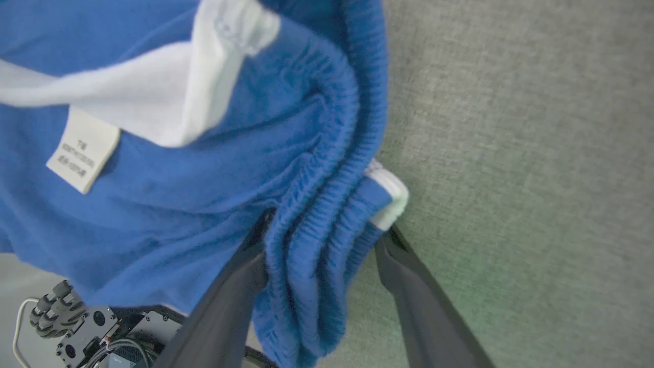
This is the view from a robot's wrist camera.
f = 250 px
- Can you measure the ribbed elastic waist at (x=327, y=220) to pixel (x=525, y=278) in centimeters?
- 6.9cm
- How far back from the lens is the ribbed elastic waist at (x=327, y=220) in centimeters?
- 8.0cm
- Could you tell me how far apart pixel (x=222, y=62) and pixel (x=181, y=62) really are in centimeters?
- 1.5cm
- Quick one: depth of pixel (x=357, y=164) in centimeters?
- 7.6cm
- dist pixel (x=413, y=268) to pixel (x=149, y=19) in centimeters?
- 11.3cm
